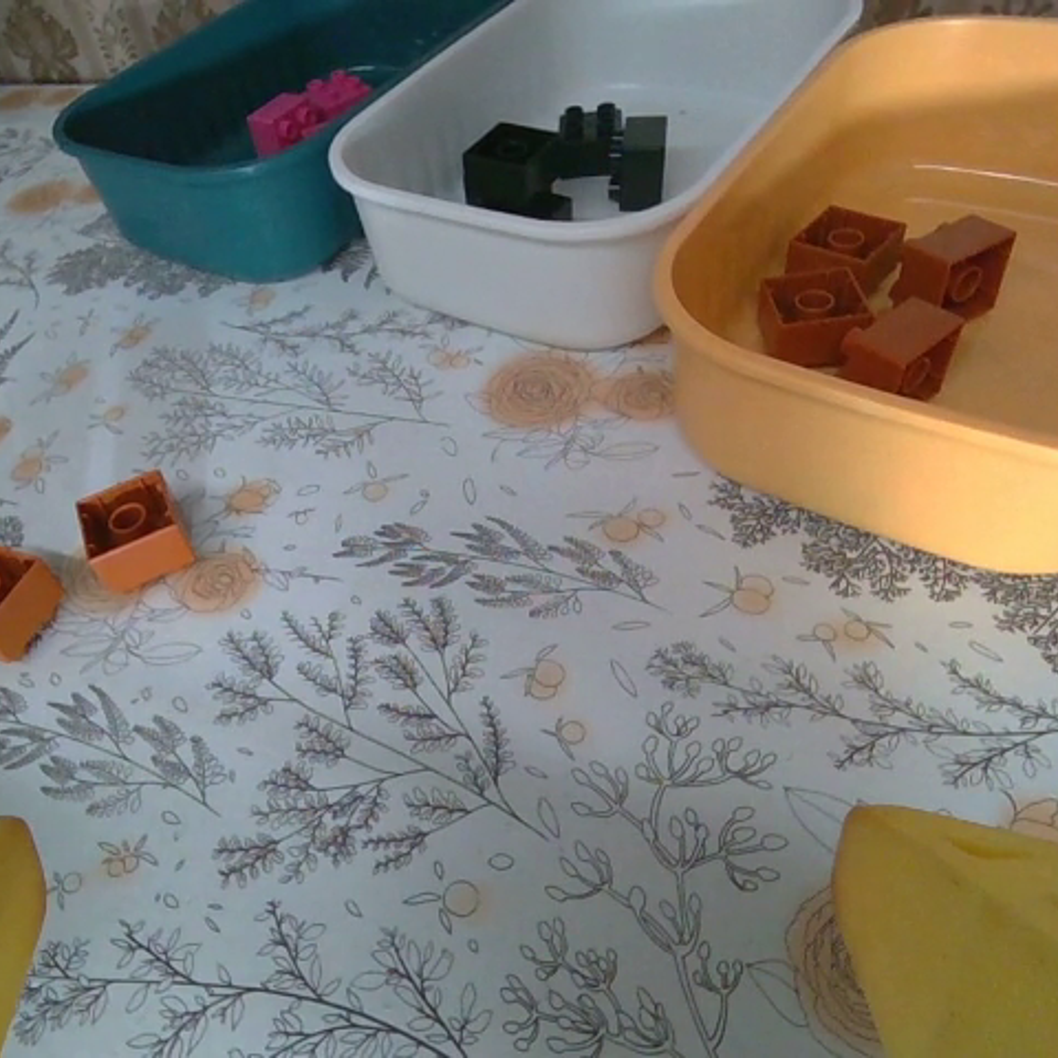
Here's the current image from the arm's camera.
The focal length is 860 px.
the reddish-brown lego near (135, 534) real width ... 32 mm
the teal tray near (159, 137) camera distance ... 476 mm
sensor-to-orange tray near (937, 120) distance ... 371 mm
